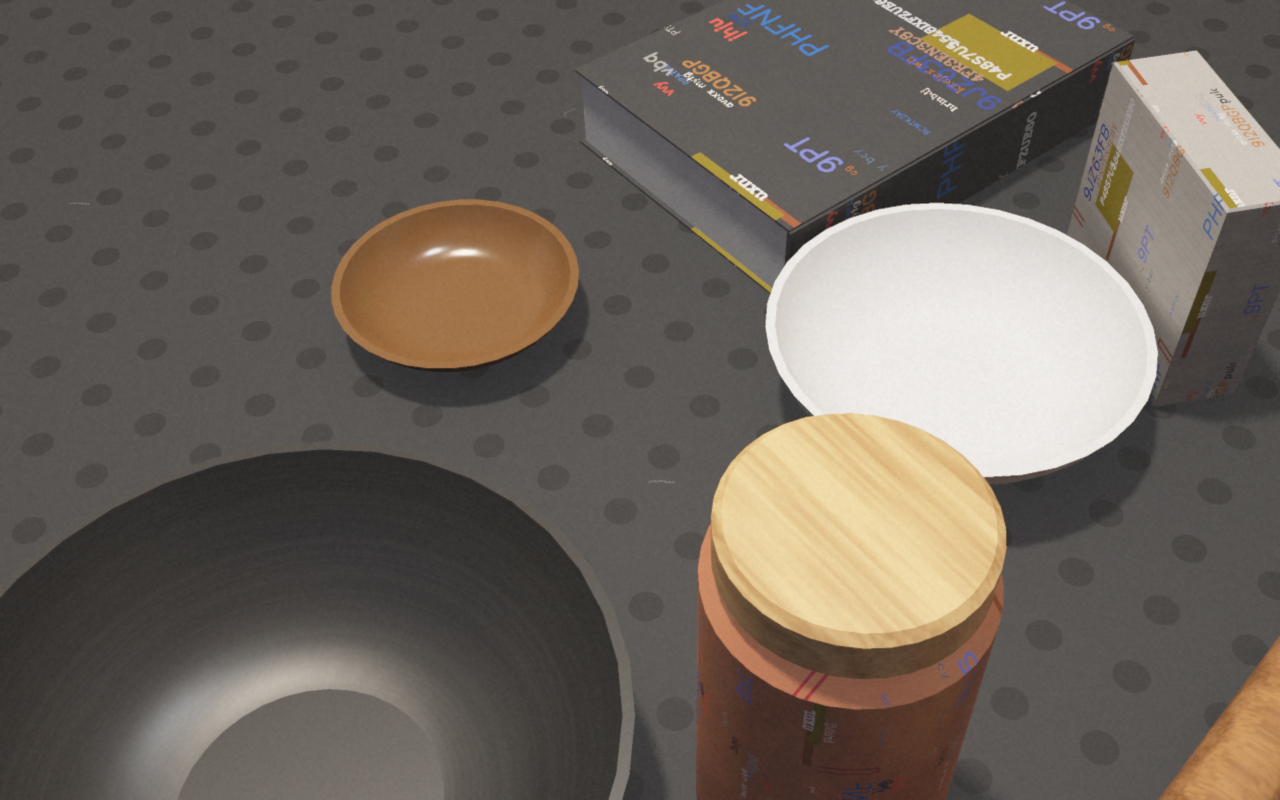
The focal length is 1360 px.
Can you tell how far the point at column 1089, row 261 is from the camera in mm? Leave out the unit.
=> 462
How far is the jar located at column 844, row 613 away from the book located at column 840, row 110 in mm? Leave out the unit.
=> 301
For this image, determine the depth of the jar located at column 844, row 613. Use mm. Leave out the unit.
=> 255
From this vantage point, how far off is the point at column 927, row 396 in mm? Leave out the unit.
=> 458
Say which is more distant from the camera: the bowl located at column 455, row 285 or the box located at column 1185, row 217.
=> bowl
